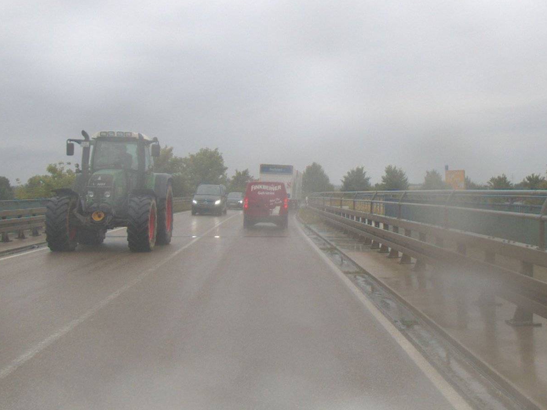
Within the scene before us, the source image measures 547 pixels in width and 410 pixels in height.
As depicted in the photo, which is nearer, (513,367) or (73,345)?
(513,367)

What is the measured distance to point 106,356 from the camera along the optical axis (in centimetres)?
676

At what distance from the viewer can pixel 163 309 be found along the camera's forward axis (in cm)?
929

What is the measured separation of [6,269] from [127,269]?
231 centimetres

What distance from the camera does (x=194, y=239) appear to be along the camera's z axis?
22.0m

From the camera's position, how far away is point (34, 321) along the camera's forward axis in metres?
8.23

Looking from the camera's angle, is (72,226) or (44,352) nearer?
(44,352)

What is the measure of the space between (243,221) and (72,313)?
20.5 metres

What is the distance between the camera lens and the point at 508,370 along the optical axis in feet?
19.7

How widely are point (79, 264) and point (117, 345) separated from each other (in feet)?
26.0

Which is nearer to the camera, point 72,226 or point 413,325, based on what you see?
point 413,325

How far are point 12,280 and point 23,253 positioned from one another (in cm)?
557

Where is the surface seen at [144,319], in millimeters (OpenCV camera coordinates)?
(-1467, 1241, 8454)

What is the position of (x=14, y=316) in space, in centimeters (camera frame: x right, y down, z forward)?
(-299, 123, 859)

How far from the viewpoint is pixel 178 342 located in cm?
729

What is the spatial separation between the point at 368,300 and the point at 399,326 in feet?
6.70

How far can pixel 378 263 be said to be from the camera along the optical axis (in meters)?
14.3

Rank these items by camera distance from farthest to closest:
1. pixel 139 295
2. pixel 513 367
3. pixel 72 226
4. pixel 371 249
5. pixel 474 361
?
pixel 72 226
pixel 371 249
pixel 139 295
pixel 474 361
pixel 513 367

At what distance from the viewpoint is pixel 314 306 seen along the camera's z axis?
939 cm

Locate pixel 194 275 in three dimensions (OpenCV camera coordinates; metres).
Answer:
(-1.36, 1.15, 12.66)

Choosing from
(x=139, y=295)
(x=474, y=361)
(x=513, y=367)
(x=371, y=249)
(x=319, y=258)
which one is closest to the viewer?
(x=513, y=367)

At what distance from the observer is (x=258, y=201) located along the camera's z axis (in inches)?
1154

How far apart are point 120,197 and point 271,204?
11.3m
